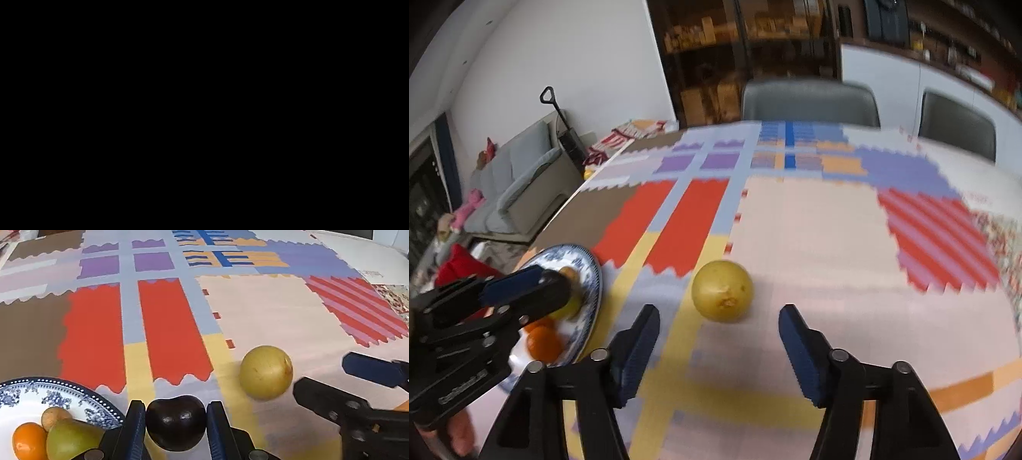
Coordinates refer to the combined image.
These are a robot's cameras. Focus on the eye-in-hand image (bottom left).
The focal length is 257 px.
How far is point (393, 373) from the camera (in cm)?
13.7
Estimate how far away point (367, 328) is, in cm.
31.9
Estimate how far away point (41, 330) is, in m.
0.28
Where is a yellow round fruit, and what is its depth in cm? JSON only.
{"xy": [265, 372], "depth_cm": 20.6}
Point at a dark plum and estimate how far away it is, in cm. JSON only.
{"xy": [176, 422], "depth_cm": 11.3}
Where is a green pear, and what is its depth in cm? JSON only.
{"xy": [70, 442], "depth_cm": 14.7}
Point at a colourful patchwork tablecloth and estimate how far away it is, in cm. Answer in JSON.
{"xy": [262, 310], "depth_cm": 32.7}
